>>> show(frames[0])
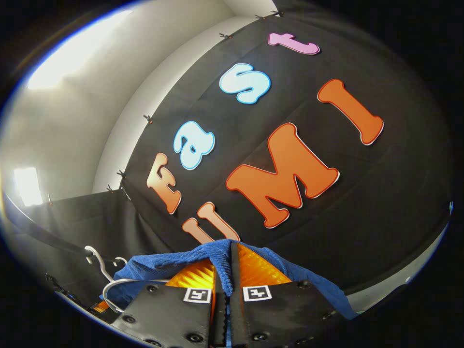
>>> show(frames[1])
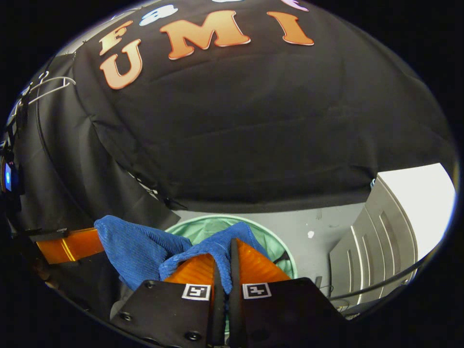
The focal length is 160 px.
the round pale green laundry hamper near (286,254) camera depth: 0.32 meters
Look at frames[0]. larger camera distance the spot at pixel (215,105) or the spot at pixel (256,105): The spot at pixel (215,105)
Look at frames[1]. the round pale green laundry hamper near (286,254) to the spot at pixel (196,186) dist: 0.81 meters
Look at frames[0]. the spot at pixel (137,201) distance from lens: 0.97 meters
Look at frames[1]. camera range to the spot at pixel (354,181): 0.96 meters
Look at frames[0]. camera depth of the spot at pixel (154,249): 0.91 meters
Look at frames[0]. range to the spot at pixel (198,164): 0.76 meters
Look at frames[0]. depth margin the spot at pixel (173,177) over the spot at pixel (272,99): 0.27 meters
